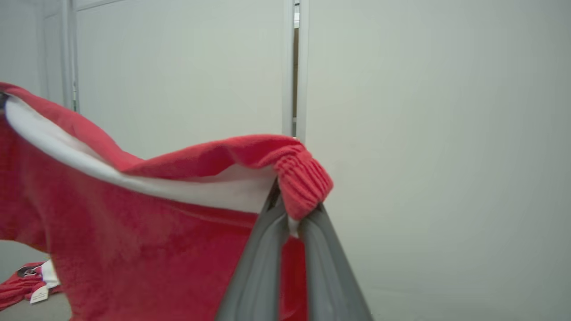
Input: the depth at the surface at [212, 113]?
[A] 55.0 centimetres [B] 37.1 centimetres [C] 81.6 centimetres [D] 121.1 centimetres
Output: [C] 81.6 centimetres
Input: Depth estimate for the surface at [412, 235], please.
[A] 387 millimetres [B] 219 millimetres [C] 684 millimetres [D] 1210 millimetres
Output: [C] 684 millimetres
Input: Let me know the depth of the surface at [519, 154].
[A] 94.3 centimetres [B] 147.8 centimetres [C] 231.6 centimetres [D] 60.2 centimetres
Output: [D] 60.2 centimetres
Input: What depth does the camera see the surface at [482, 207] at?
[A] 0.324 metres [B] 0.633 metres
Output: [B] 0.633 metres
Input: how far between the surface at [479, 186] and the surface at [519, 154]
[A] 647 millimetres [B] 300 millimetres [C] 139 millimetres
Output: [C] 139 millimetres
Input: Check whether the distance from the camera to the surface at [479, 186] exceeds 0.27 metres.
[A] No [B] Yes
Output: [B] Yes
